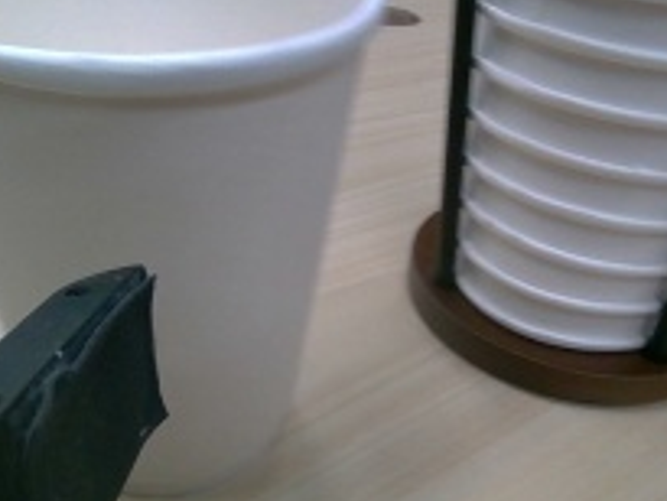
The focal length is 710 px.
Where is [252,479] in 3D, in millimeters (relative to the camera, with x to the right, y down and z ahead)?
(-20, 56, 171)

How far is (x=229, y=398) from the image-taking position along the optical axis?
0.495ft

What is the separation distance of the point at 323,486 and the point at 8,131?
0.355 ft

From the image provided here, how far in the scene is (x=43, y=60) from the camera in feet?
0.33

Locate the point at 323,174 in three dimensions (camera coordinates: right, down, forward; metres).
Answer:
(-0.002, -0.014, 0.133)

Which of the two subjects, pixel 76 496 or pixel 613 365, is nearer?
pixel 76 496

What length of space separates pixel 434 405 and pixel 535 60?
9.5 cm

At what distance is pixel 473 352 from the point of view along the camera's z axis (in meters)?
0.21

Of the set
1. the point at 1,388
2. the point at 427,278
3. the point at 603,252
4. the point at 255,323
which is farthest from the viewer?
the point at 427,278

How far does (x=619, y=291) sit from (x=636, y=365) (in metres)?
0.02

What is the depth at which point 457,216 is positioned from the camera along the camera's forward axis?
20.9cm

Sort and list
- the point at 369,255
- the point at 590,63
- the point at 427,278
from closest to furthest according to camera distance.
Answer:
the point at 590,63, the point at 427,278, the point at 369,255

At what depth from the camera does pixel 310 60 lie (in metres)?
0.11

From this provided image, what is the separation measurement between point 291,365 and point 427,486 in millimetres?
45

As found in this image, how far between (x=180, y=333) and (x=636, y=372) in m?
0.13

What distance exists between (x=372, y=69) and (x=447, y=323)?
245mm

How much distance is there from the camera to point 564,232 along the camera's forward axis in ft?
0.60

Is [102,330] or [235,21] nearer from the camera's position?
[102,330]

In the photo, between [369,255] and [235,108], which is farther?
[369,255]

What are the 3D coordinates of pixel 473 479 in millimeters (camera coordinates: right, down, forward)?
(35, 57, 174)

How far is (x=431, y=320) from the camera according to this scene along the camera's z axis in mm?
220

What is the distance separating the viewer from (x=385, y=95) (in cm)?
38.6

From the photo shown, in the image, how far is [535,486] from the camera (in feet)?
0.57
